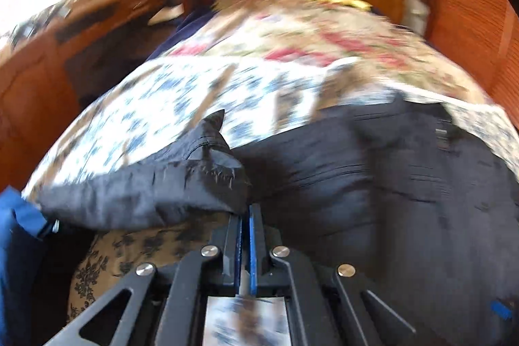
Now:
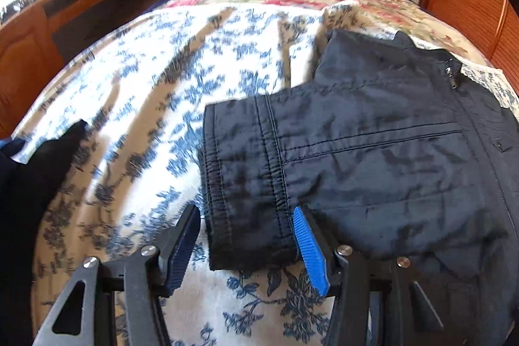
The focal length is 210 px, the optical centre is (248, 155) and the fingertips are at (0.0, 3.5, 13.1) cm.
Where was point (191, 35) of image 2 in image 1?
[194, 107]
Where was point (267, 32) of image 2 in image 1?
[265, 105]
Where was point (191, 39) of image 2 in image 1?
[193, 112]
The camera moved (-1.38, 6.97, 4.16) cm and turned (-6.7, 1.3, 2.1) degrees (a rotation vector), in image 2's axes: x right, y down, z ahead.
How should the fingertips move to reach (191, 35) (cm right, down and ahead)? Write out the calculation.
In image 1: (194, 107)
Lens distortion: too large to triangulate
Depth by eye ≈ 26.7 cm
Right of the camera ≈ -8.4 cm
Down from the camera ≈ -17.8 cm
From the fingertips = (right, down, depth) − fingertips = (-8.4, -17.8, 26.7) − (0.0, 3.5, 13.1) = (-8.4, -21.3, 13.6) cm
Would closing now pinch that exact spot? no
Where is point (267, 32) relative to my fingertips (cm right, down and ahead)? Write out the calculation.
In image 1: (265, 105)
Lens distortion: too large to triangulate
Depth by eye ≈ 27.1 cm
Right of the camera ≈ 2.8 cm
Down from the camera ≈ -18.1 cm
From the fingertips = (right, down, depth) − fingertips = (2.8, -18.1, 27.1) − (0.0, 3.5, 13.1) = (2.8, -21.6, 14.0) cm
Would closing now pinch that exact spot? no
